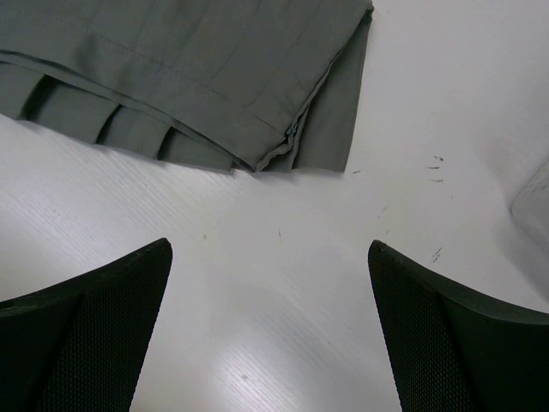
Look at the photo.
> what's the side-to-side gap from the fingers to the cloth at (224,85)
1.9 inches to the left
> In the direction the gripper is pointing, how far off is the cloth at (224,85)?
approx. 7.9 inches
